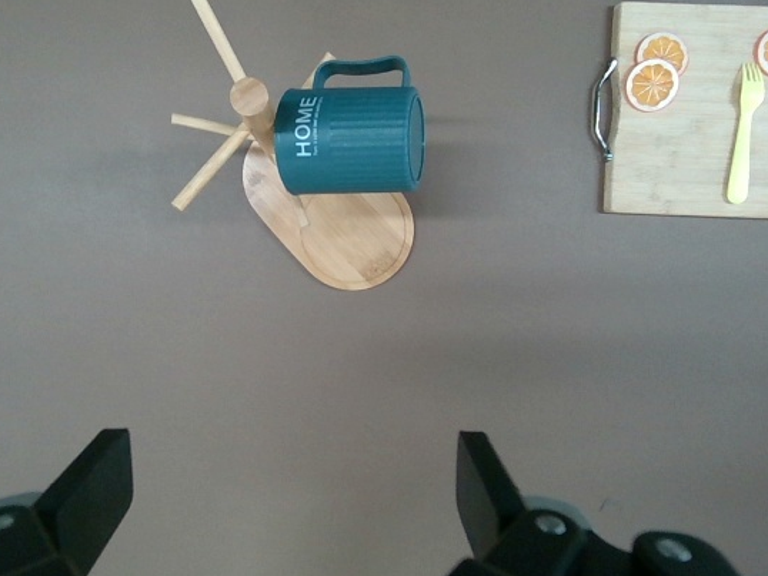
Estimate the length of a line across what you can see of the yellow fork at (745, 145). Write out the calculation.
True size: about 15.6 cm
Endpoints: (738, 202), (755, 65)
Size in pixels = sqrt((755 - 738)^2 + (202 - 65)^2) = 138 px
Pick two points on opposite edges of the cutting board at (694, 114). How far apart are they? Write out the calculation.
True size: about 23.6 cm
Endpoints: (691, 214), (699, 4)
Size in pixels = sqrt((699 - 691)^2 + (214 - 4)^2) = 210 px
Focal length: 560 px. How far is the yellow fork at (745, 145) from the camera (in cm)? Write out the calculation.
Distance from the camera = focal length * true size / size in pixels = 560 * 15.6 / 138 = 63.3 cm
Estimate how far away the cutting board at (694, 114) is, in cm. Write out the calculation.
Distance from the camera = focal length * true size / size in pixels = 560 * 23.6 / 210 = 62.9 cm
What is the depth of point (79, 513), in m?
0.121
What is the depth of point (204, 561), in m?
0.654
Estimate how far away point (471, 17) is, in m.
0.629
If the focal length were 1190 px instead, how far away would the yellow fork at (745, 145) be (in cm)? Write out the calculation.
Distance from the camera = focal length * true size / size in pixels = 1190 * 15.6 / 138 = 134.5 cm
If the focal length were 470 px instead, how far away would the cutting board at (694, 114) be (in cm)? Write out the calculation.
Distance from the camera = focal length * true size / size in pixels = 470 * 23.6 / 210 = 52.8 cm
